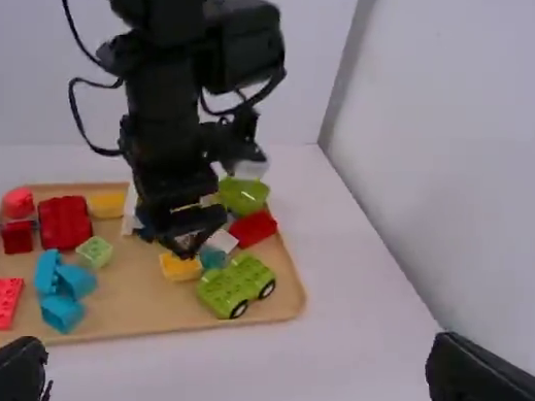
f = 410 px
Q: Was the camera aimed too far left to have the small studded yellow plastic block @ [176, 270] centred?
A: no
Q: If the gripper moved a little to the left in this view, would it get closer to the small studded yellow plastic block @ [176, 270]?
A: yes
